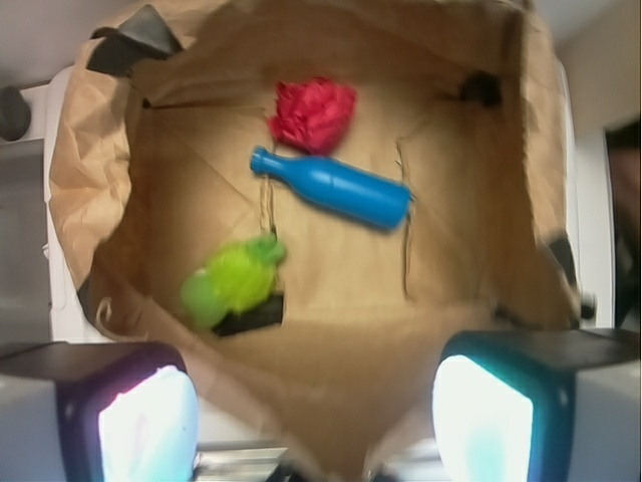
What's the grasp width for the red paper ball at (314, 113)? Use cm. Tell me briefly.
Something like 5.0 centimetres.
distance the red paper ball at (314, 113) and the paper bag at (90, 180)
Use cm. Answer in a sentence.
I'd say 13.3 centimetres.
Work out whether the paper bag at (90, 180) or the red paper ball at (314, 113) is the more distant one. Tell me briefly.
The red paper ball, I'd say.
